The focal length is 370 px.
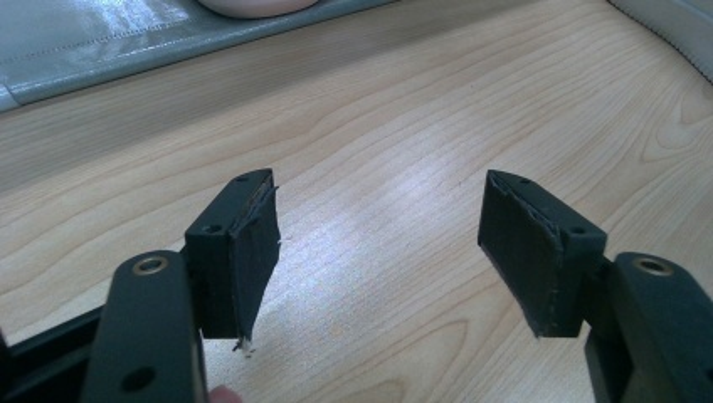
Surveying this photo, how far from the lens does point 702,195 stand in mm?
233

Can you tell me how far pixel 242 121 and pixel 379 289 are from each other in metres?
0.110

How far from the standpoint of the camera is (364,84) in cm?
22.3

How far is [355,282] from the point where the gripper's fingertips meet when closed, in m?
0.065

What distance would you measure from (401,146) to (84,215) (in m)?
0.152

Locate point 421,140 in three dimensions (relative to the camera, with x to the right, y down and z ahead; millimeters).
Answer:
(37, -35, 209)

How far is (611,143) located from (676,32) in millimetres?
183

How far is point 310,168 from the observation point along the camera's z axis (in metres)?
0.184

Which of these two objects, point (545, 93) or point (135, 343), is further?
point (545, 93)

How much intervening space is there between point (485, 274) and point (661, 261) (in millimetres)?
105

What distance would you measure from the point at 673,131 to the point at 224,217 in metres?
0.322

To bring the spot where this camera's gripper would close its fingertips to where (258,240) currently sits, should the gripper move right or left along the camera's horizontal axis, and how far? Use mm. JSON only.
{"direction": "left", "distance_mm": 29}

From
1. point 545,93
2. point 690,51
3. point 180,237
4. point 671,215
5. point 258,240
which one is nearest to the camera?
point 258,240

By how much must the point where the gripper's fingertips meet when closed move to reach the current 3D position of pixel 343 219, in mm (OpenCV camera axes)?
(-11, 13, 66)

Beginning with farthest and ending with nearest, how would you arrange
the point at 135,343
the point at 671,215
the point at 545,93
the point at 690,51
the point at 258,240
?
the point at 690,51
the point at 545,93
the point at 671,215
the point at 258,240
the point at 135,343

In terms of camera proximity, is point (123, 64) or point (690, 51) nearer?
point (123, 64)

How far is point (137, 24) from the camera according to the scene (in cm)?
20.6

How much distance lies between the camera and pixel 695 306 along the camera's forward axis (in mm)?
59

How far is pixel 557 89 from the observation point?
0.262 metres

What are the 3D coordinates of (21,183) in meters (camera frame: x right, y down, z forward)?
(-0.140, -0.008, 0.151)

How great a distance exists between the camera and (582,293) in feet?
0.249

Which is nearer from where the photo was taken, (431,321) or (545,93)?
(431,321)

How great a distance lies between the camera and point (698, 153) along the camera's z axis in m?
0.256

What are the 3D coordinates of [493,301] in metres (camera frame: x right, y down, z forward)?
(0.063, 0.046, 0.166)

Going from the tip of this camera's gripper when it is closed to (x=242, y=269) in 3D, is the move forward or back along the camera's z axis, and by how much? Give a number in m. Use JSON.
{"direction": "back", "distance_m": 0.027}

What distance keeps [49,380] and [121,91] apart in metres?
0.166

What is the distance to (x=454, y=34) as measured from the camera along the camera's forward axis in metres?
0.271
